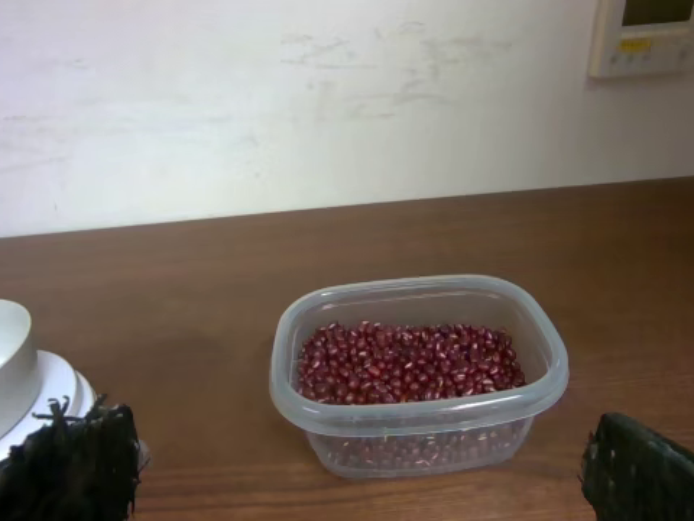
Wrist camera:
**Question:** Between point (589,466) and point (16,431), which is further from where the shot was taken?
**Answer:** Point (16,431)

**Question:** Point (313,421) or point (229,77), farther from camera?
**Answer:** Point (229,77)

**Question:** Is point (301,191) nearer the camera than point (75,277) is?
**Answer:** No

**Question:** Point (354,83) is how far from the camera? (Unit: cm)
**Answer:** 55.7 cm

